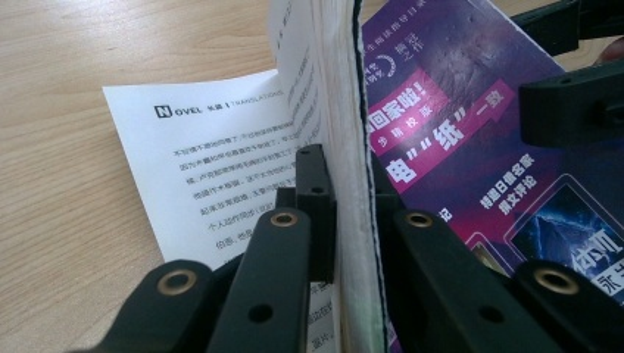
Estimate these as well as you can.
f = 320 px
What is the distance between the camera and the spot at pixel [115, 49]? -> around 17cm
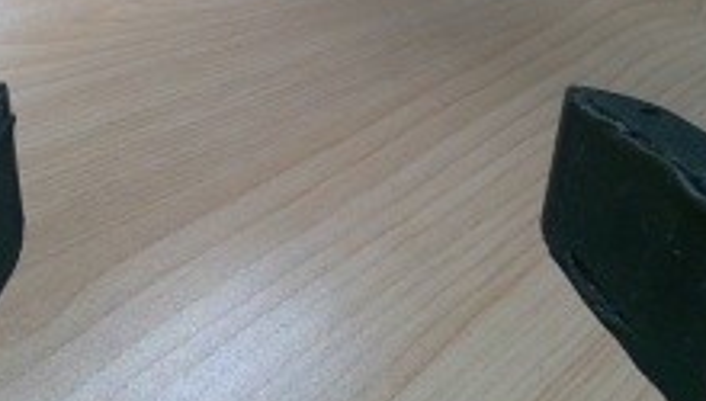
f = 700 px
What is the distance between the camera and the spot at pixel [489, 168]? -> around 26cm
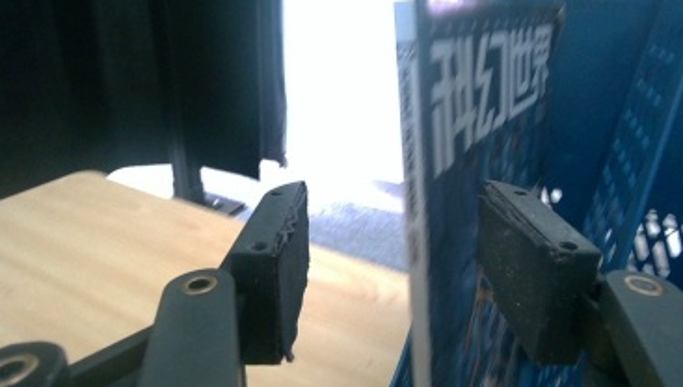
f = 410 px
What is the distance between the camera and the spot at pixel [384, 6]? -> around 157cm
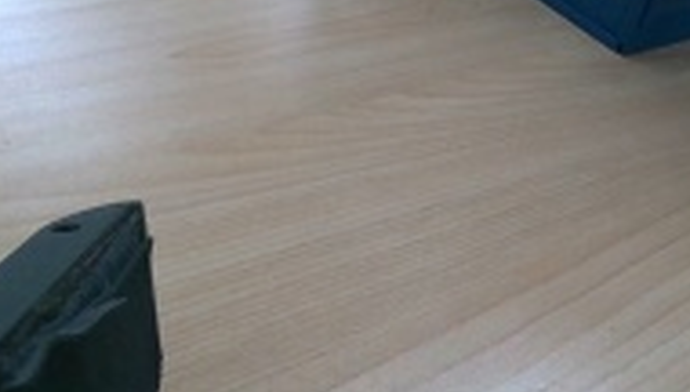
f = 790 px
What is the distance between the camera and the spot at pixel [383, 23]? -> around 36cm
